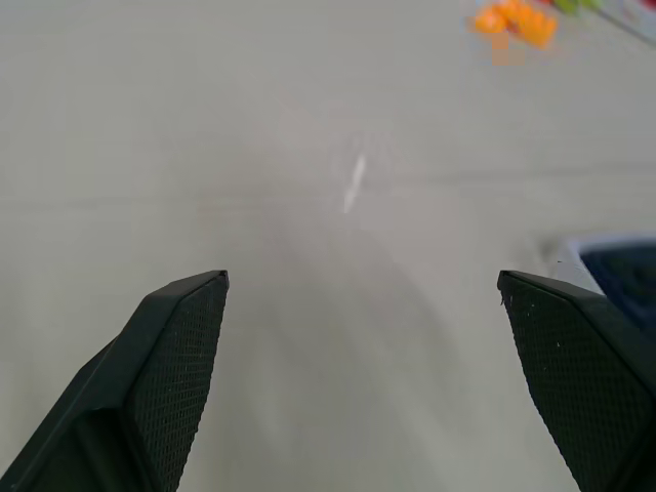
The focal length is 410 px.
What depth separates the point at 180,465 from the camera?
72mm

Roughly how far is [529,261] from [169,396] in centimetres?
22.4

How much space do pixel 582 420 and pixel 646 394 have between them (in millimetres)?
16

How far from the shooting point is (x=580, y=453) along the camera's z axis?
69 millimetres

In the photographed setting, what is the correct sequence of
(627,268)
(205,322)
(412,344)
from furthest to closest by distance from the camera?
(627,268)
(412,344)
(205,322)

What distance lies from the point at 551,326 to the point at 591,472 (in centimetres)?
2.5

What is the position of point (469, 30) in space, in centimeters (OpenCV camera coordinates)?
(15.1, -23.3, 42.4)

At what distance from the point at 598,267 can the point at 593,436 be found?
0.716 feet

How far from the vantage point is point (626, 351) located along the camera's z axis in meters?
0.061

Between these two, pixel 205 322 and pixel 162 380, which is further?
pixel 205 322

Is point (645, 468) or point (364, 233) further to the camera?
point (364, 233)

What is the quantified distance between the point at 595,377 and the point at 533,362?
0.020 meters

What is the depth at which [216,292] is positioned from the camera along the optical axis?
9.6cm

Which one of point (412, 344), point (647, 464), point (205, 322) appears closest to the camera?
point (647, 464)

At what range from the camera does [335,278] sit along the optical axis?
0.204 metres

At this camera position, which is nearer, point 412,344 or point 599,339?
point 599,339

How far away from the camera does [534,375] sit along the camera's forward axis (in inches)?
3.35

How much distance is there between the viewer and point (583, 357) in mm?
68

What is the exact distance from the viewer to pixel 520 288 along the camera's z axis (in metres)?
0.092

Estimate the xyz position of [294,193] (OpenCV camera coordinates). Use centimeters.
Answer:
(-1.9, -3.3, 23.7)

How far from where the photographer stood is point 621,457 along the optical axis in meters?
0.060

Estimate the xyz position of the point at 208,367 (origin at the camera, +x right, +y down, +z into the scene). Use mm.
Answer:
(-27, 27, 90)

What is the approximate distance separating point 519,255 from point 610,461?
7.53 inches
